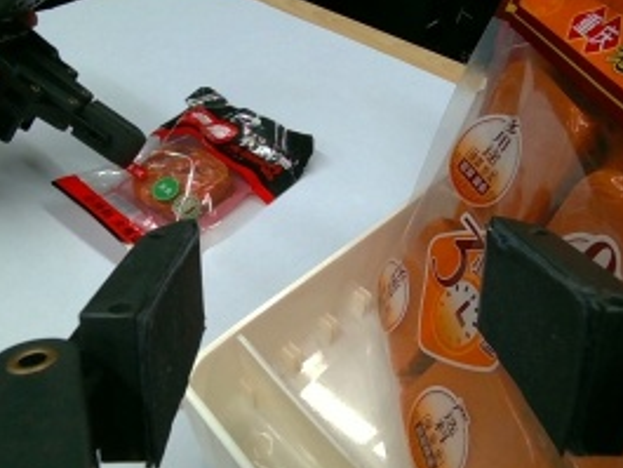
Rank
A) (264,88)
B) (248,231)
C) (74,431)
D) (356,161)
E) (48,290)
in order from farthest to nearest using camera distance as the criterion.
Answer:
(264,88), (356,161), (248,231), (48,290), (74,431)

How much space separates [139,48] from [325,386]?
1.302 feet

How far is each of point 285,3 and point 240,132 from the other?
0.327 m

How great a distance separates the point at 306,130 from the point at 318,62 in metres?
0.115

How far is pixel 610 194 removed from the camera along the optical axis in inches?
5.44

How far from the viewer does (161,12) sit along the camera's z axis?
0.554 m

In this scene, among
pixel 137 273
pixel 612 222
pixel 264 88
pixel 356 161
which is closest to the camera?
pixel 137 273

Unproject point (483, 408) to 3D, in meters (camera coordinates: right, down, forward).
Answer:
(0.058, 0.058, 0.174)

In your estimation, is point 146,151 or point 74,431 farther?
point 146,151

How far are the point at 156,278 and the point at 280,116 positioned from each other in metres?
0.353

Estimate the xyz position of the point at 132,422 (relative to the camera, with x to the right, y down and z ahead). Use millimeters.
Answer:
(-25, 26, 70)

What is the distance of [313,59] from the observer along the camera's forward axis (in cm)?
48.5

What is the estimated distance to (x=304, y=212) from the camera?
0.336 meters

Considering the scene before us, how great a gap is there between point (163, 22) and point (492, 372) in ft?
1.663

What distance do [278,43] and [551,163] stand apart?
1.316 feet

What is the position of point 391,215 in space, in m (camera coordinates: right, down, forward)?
(0.040, -0.010, 0.259)

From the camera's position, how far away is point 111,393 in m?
0.069

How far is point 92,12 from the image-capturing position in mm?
548

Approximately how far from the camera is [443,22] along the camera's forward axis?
176.9cm

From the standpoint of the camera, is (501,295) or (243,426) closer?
(501,295)

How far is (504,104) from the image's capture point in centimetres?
18.8

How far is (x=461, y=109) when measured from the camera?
213 millimetres

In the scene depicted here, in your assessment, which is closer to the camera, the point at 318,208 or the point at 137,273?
the point at 137,273
